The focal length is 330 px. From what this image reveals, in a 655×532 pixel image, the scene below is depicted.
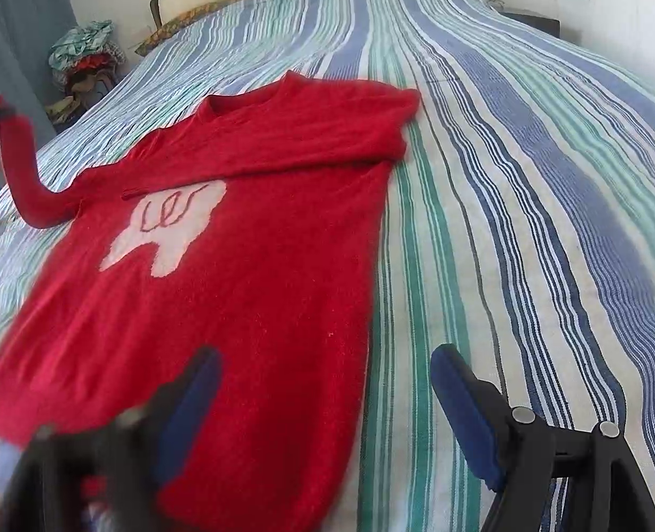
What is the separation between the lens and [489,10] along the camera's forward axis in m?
0.840

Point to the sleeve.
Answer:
[26, 172]

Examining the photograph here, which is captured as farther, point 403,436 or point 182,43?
point 182,43

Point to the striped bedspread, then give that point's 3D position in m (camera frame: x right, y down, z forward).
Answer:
[558,214], at (0.154, -0.034, 0.179)

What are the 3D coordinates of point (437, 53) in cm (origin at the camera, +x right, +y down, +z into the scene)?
(18.8, -35.9, 45.2)

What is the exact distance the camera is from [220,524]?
0.328 feet

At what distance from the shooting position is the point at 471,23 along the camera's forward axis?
689mm

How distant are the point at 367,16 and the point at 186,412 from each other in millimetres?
1297

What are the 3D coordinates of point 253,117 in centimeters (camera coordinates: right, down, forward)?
(-9.2, -18.5, 37.5)

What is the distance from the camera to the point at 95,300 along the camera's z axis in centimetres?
21.0

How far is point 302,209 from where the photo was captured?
0.739 feet

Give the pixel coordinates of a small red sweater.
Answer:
[238, 278]

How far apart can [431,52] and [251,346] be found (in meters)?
0.553

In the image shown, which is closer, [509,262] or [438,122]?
[509,262]

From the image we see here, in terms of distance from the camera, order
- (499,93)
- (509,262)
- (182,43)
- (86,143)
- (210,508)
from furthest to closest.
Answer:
(182,43) → (86,143) → (499,93) → (509,262) → (210,508)

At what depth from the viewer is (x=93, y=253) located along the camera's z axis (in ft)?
0.848

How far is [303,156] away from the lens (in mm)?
270

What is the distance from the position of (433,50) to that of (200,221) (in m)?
0.499

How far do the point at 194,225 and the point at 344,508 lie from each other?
0.712 feet

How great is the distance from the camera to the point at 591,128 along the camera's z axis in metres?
0.233
